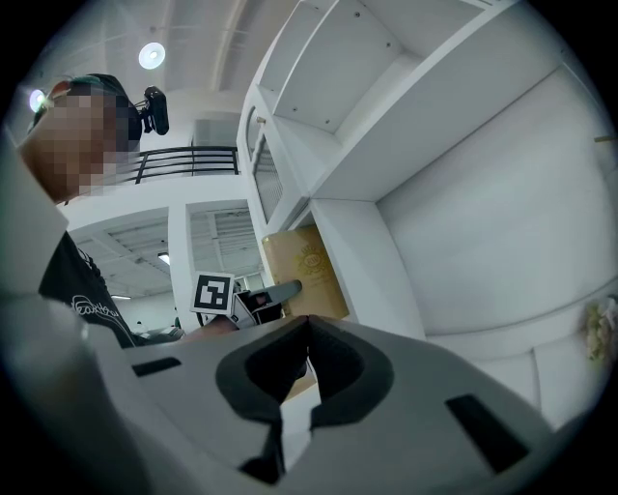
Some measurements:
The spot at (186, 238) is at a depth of 49.8 inches.
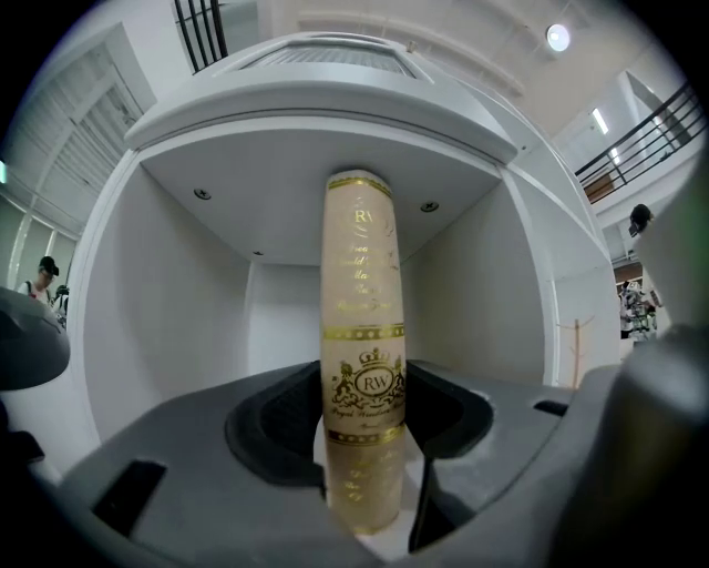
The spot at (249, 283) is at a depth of 10.4 inches.
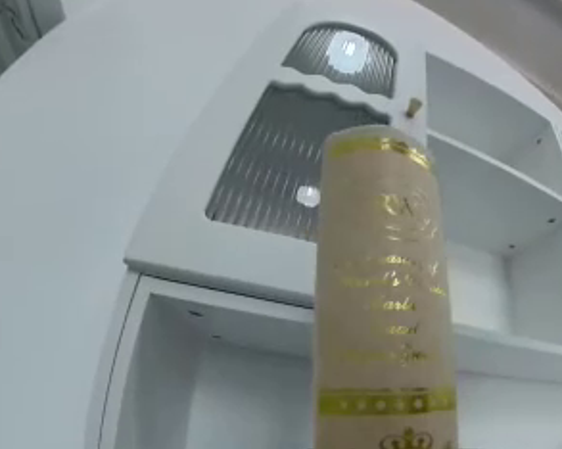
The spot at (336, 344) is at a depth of 2.8 inches.
